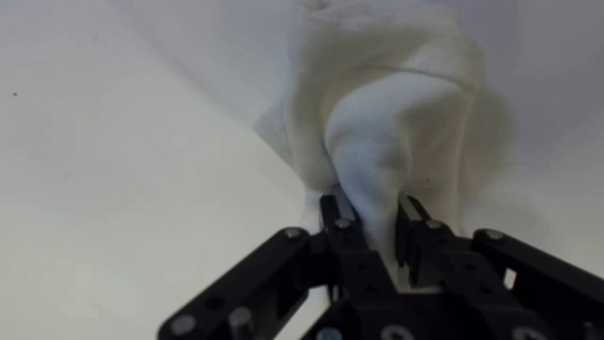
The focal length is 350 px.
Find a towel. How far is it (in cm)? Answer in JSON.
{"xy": [361, 125], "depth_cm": 14.8}
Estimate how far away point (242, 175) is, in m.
0.20
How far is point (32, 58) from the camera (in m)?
0.20
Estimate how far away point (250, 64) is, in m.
0.18
